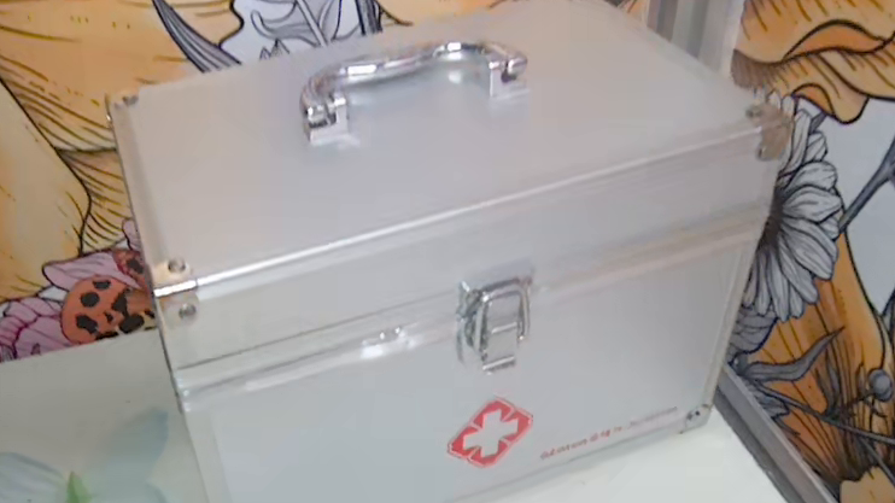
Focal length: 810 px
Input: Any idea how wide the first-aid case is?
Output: around 0.250 m
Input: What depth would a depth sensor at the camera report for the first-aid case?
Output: around 0.291 m
